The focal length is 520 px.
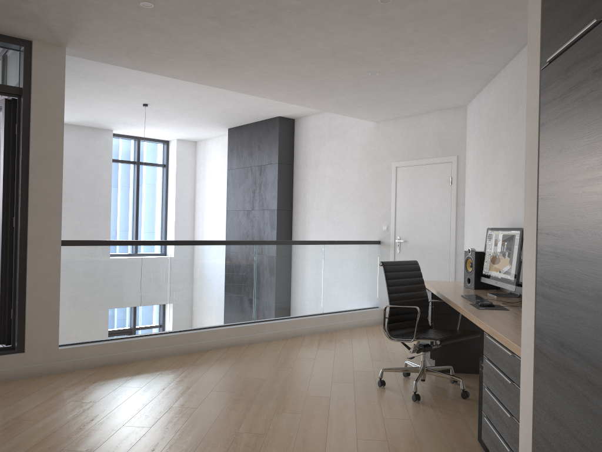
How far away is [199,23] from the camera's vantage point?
374 centimetres

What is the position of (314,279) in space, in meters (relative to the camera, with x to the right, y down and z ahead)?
(0.17, 0.64, 6.26)

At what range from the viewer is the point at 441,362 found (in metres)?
4.60

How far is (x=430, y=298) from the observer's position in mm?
4683

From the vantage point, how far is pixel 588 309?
1638mm

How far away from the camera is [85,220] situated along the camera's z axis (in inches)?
374

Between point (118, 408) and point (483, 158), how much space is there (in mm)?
4002

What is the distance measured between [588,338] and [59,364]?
13.2ft

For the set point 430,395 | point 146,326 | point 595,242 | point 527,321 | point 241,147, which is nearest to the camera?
point 595,242

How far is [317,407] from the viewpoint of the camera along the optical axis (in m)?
3.63

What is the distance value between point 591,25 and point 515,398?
1545 mm

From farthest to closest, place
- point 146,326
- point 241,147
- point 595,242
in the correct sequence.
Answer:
point 241,147 > point 146,326 > point 595,242

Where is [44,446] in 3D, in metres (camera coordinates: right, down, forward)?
(-1.43, 1.23, 2.90)

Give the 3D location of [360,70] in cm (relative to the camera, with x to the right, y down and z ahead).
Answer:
(55, -142, 477)

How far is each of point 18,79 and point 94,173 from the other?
555cm

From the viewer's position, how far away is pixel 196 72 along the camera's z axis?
494 centimetres

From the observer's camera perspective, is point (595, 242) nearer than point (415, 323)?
Yes

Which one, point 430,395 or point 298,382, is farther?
point 298,382

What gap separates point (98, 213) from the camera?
9640mm

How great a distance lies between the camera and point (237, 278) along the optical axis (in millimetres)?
5552

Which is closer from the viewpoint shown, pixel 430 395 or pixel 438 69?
pixel 430 395

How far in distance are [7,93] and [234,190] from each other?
5165mm

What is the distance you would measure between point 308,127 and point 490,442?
6.15 metres
